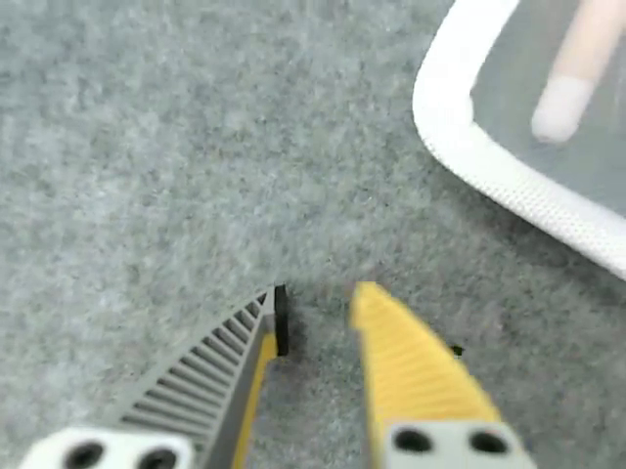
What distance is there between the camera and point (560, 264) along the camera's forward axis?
12.3cm

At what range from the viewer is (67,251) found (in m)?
0.124

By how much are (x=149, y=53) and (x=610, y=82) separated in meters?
0.126

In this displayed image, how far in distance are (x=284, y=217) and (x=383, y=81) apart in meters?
0.046

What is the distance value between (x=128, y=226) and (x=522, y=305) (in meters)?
0.112

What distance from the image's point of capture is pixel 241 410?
0.090 metres

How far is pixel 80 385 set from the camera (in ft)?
0.412

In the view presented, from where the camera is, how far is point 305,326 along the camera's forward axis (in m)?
0.124

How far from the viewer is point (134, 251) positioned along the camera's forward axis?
12.4 cm

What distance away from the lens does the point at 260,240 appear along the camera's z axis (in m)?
0.123

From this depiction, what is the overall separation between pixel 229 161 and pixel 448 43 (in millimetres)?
65

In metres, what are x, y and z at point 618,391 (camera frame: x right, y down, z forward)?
(0.090, 0.046, 0.125)

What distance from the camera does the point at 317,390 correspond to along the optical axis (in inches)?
4.94

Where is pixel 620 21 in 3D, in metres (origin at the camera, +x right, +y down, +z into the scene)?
(0.086, -0.056, 0.119)

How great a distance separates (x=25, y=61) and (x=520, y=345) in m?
0.157

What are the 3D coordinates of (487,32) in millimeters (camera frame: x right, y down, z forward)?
(46, -49, 111)

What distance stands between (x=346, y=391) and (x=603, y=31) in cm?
11.9

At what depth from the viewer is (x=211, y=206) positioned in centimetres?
12.3
